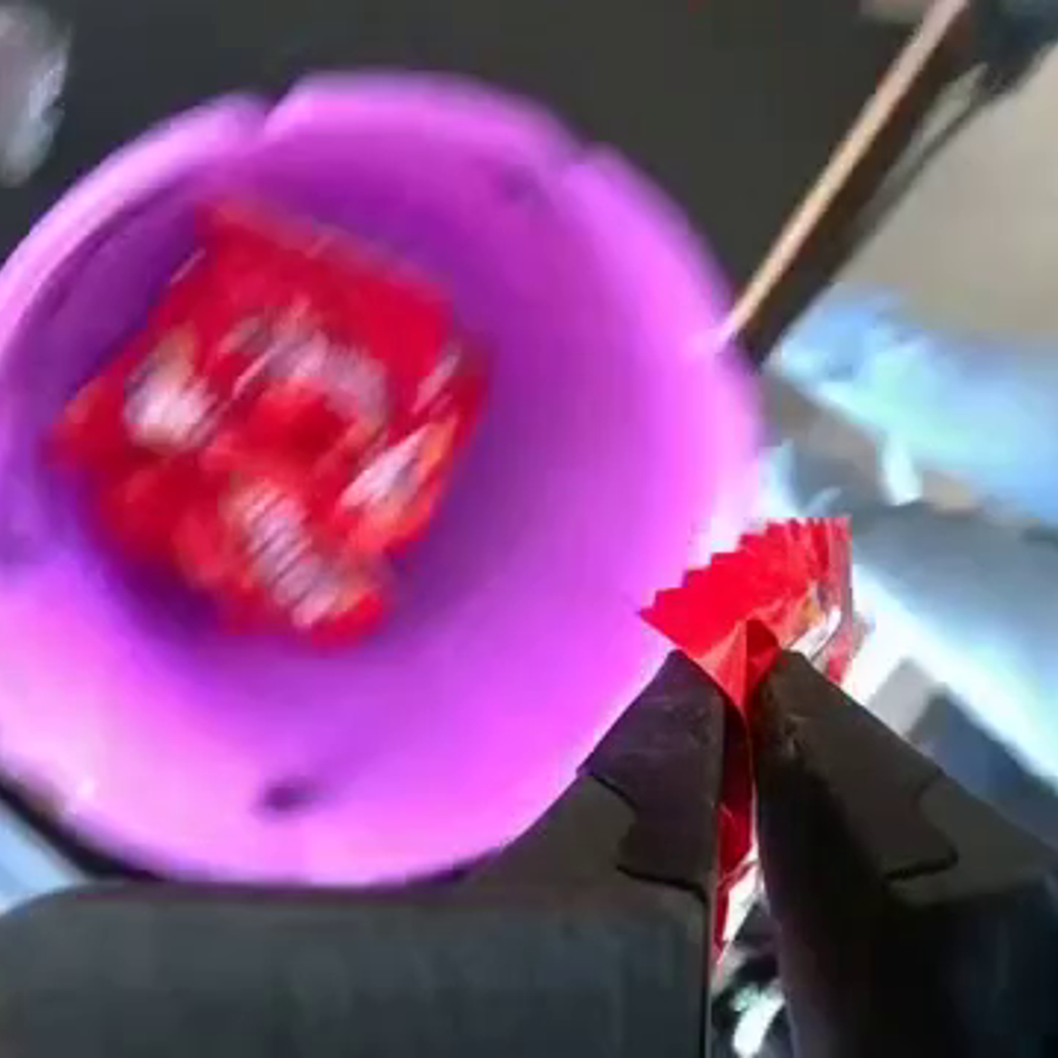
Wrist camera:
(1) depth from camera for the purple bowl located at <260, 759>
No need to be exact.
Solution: Approx. 0.26 metres
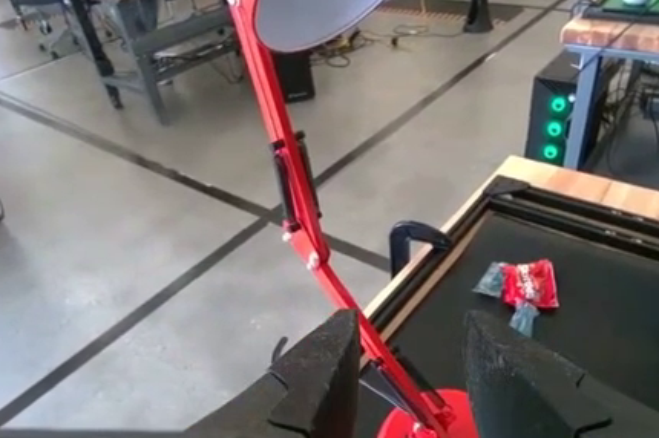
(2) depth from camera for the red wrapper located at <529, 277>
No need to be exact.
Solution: Approx. 0.68 metres
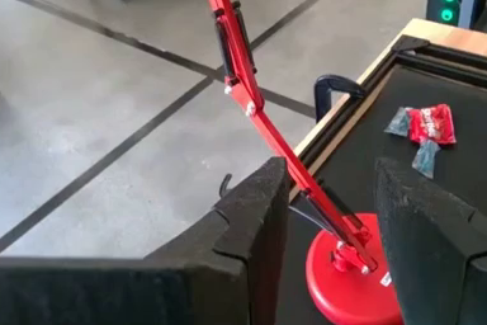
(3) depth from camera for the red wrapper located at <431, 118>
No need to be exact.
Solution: Approx. 0.68 metres
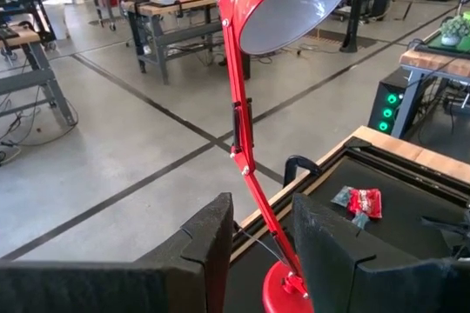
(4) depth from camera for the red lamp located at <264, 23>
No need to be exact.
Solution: Approx. 0.28 metres
